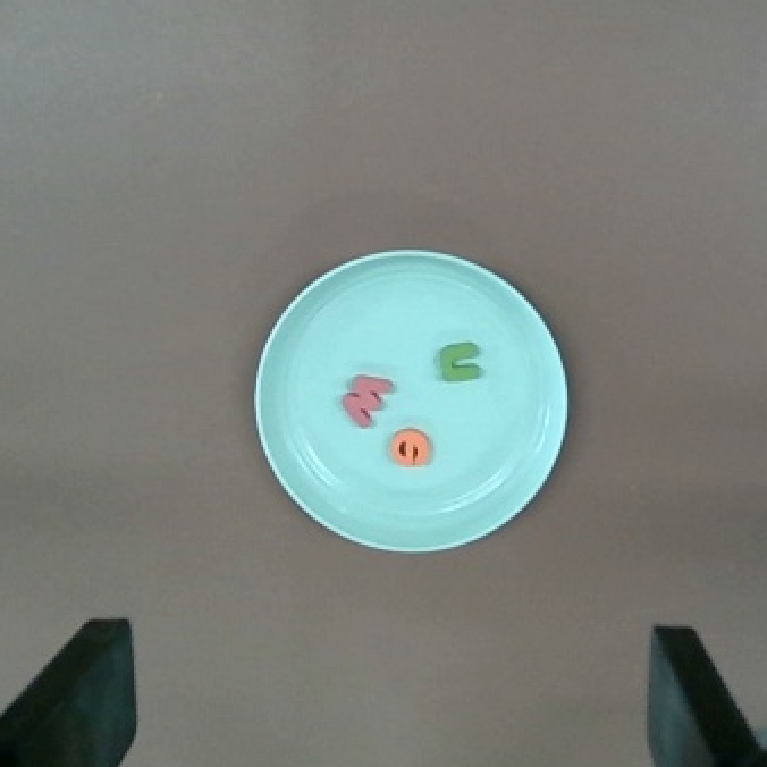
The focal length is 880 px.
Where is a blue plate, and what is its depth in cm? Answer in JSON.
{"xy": [409, 355], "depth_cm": 57.5}
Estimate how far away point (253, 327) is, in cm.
57.6
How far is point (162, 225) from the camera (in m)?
0.566
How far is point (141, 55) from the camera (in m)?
0.547
